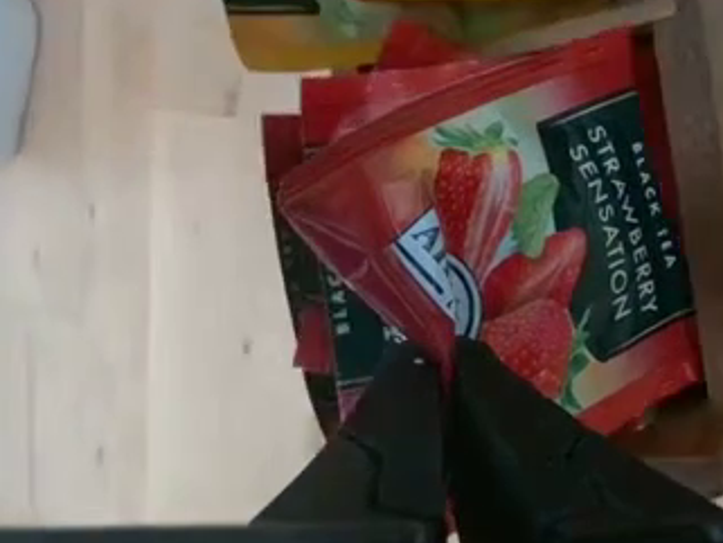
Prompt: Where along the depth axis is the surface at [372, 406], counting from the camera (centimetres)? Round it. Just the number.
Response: 8

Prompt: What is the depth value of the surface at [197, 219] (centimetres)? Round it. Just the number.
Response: 28

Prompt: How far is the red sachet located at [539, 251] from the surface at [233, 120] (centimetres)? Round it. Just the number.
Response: 17

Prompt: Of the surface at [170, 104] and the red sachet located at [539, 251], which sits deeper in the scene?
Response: surface at [170, 104]

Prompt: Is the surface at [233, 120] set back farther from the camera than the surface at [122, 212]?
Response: Nope

